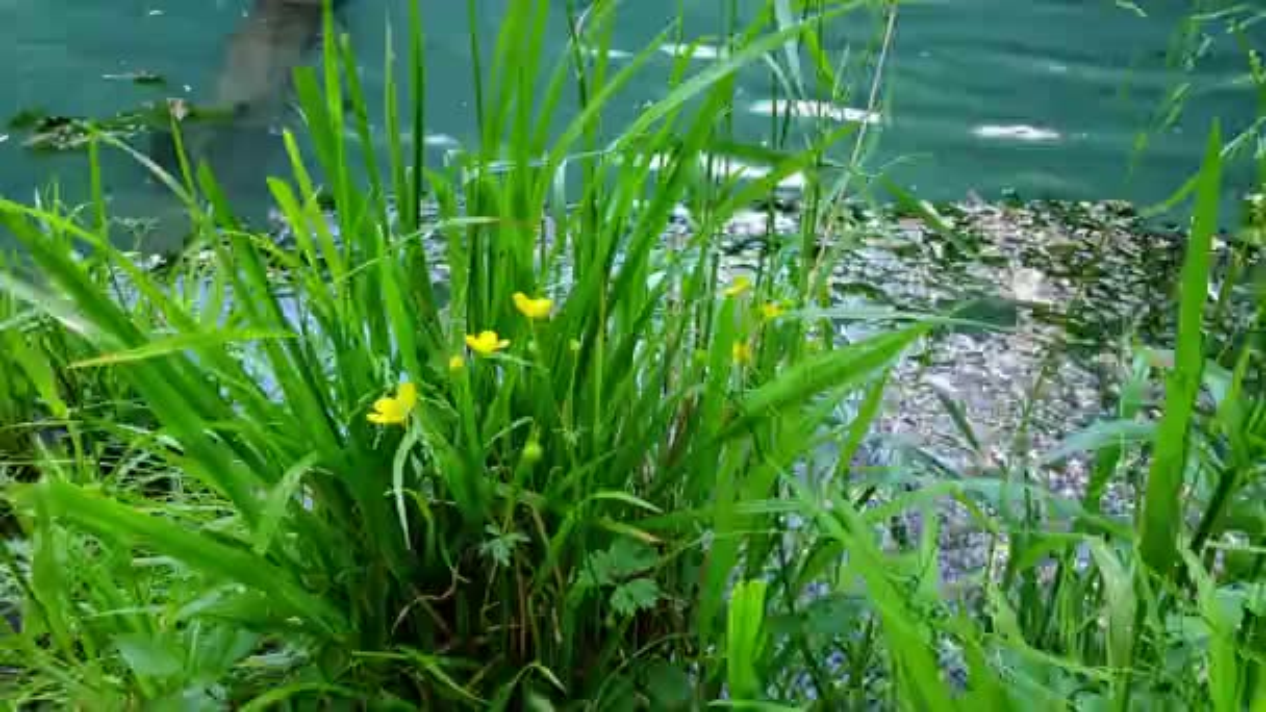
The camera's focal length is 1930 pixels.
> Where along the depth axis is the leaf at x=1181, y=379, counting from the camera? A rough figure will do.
1061mm.
